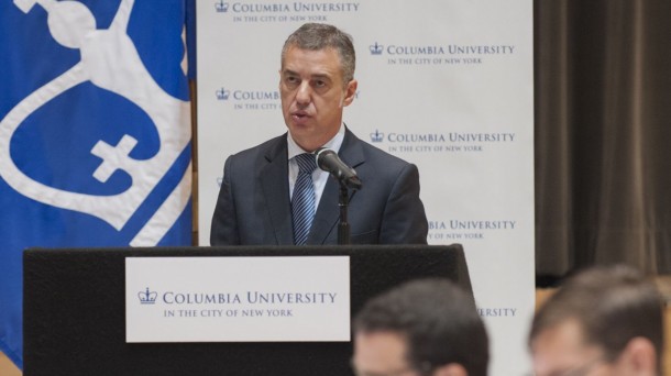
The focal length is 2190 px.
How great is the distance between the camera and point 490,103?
12.2m

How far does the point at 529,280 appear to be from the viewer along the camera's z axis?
12.2m

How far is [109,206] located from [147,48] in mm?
911

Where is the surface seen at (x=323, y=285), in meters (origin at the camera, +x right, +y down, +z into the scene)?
(-0.03, 0.27, 6.07)

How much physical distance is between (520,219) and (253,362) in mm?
6143

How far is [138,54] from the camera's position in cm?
1230

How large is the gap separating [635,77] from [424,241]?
6902mm

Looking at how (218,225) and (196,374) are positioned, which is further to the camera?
(218,225)

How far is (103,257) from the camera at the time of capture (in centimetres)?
617

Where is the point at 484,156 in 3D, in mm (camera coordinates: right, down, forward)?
(830, -175, 12172)

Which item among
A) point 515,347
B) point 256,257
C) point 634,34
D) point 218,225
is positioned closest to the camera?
point 256,257

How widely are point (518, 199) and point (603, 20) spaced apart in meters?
2.77

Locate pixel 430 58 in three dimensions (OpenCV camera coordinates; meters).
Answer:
(0.53, -0.72, 12.19)

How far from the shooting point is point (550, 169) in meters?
14.7

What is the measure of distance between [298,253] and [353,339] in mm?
285

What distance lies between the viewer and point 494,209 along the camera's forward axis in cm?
1216

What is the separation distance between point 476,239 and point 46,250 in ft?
20.1

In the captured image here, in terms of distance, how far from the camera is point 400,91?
12.2 meters

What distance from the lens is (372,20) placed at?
12156 millimetres

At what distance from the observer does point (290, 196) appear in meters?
8.07

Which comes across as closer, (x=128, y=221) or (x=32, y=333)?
(x=32, y=333)

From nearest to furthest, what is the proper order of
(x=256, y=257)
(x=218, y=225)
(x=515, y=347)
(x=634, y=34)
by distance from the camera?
1. (x=256, y=257)
2. (x=218, y=225)
3. (x=515, y=347)
4. (x=634, y=34)

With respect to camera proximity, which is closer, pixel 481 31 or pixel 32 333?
pixel 32 333
